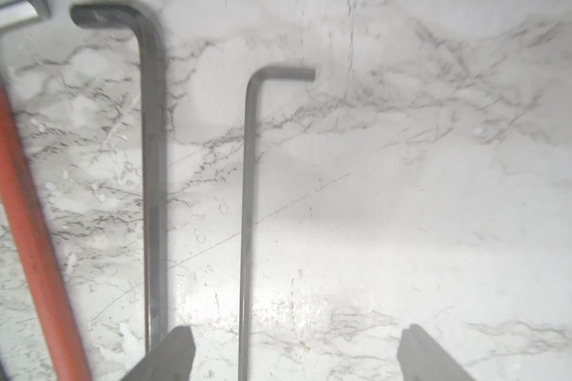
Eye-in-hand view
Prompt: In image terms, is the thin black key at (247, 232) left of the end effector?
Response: Yes.

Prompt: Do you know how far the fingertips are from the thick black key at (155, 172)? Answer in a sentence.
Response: The gap from the gripper tips to the thick black key at (155, 172) is around 11.3 centimeters.

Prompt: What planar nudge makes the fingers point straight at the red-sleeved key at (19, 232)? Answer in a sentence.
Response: Relative to where the gripper currently aims, the red-sleeved key at (19, 232) lies 16.3 centimeters to the left and 0.4 centimeters up.

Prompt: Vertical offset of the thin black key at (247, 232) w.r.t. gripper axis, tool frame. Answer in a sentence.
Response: In the gripper frame, the vertical correction needed to align with the thin black key at (247, 232) is 0.3 centimeters up.

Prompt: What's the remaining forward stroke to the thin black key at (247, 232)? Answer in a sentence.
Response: Along the tool axis, the thin black key at (247, 232) sits beyond the tool tip by 6.5 centimeters.

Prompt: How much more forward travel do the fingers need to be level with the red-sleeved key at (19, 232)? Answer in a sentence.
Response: The axial distance from the jaws to the red-sleeved key at (19, 232) is 6.2 centimeters.

